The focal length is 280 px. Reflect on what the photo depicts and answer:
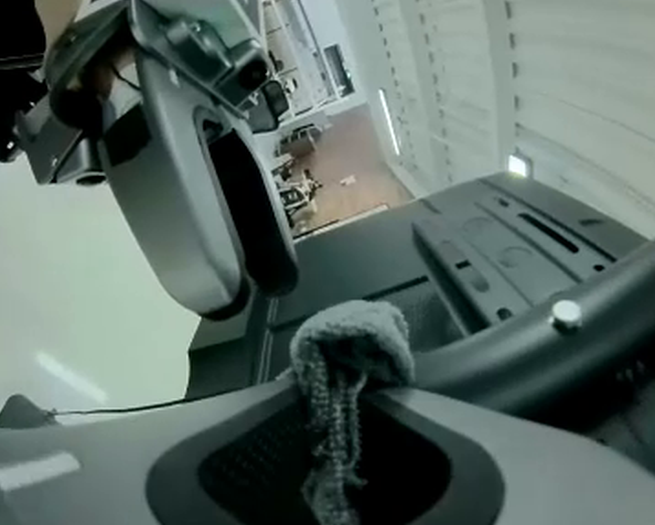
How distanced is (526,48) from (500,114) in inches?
23.45

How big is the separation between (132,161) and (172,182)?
0.061 ft

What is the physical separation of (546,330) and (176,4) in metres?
0.218

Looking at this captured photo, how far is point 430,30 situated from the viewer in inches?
95.62

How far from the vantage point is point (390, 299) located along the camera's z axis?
0.362 m

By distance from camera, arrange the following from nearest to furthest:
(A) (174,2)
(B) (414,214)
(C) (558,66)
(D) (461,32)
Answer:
(A) (174,2), (B) (414,214), (C) (558,66), (D) (461,32)

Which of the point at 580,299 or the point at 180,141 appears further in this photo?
the point at 580,299

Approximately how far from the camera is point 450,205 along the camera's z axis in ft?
1.606

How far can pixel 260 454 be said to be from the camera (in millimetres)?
76

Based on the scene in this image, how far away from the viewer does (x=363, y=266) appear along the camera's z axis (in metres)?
0.445

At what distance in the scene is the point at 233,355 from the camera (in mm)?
354

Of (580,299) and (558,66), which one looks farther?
(558,66)

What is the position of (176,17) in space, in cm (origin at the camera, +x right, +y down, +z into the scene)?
(-6.2, -9.8, 7.9)

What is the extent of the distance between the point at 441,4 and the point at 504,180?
2.897 m

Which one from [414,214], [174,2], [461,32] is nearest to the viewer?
[174,2]

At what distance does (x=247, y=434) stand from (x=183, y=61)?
0.453 feet

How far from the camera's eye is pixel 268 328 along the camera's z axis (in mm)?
397

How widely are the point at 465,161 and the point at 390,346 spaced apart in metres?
3.757

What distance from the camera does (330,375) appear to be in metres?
0.096

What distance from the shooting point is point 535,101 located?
5.202 feet

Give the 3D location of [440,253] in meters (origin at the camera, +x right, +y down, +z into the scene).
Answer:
(0.109, -0.008, 0.255)

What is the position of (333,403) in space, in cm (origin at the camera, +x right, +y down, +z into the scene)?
(0.2, 5.0, 9.3)
